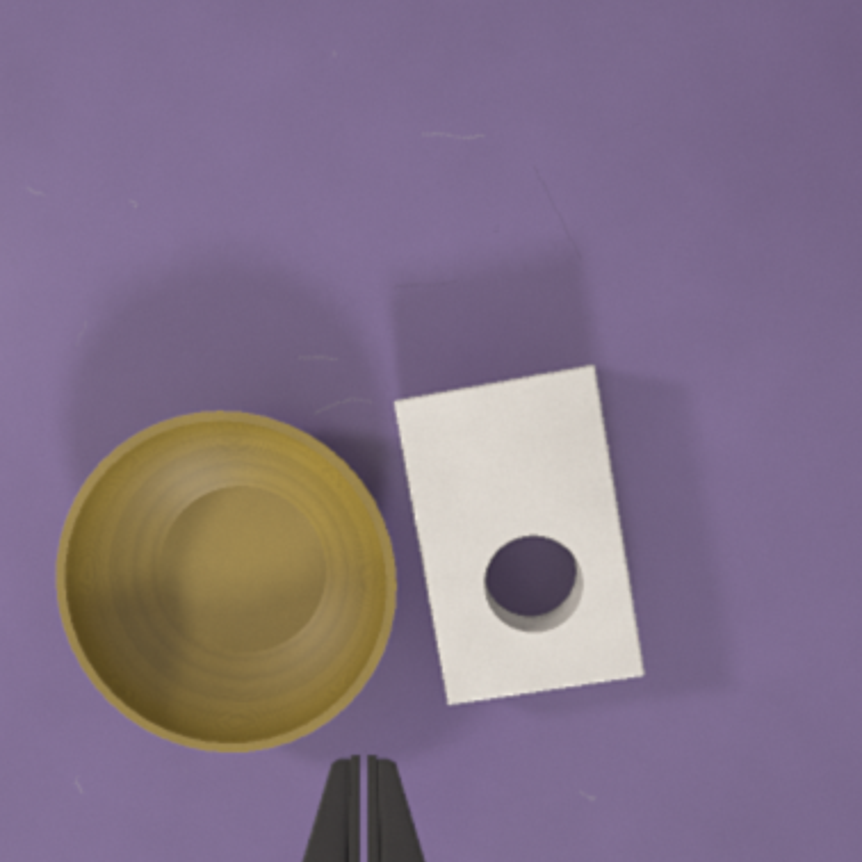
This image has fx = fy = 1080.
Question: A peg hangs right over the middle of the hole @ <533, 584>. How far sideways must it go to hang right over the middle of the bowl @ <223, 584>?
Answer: 0.07 m.

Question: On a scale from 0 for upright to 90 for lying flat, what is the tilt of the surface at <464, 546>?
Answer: 90°.

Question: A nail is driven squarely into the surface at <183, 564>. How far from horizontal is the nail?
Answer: 90°.

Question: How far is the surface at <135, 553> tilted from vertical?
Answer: 57°.

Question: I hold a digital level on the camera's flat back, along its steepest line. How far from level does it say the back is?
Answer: 3°.

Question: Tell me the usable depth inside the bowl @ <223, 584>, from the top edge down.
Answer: 0.02 m.

